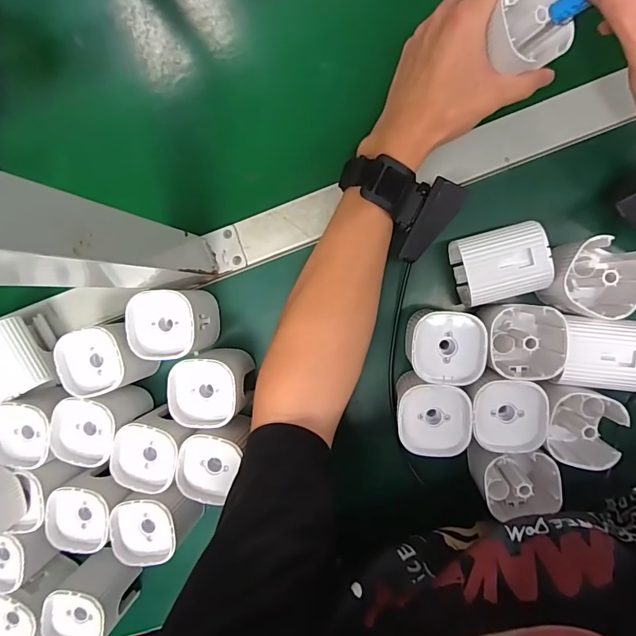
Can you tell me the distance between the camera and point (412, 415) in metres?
0.328

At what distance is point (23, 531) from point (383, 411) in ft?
1.052

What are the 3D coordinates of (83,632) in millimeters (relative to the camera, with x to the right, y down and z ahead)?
(-198, 267, 373)

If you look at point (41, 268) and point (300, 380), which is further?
point (41, 268)

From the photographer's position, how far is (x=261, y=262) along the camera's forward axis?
39.6 centimetres

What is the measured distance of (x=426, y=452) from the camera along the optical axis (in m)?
0.320

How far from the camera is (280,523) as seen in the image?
26.3 centimetres

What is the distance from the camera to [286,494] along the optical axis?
0.912 ft

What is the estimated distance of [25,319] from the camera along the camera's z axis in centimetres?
40.6

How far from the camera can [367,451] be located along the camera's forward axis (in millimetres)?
359

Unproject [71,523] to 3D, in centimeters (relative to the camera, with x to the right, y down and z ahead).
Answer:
(-20.8, 17.4, 37.2)

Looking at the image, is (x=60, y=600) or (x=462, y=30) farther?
(x=60, y=600)

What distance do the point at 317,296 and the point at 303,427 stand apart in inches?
3.89

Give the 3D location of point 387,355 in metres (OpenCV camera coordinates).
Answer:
(0.062, 0.033, 0.377)

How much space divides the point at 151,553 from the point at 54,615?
0.342ft

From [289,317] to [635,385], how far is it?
0.871 ft

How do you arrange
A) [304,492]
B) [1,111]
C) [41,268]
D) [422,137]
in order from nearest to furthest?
[304,492], [422,137], [41,268], [1,111]

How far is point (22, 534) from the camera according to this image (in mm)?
375

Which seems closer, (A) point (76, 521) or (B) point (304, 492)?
(B) point (304, 492)

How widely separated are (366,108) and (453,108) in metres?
0.113

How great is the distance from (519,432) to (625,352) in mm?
97

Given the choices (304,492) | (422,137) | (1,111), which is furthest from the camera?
(1,111)

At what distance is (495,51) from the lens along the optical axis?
29.4cm
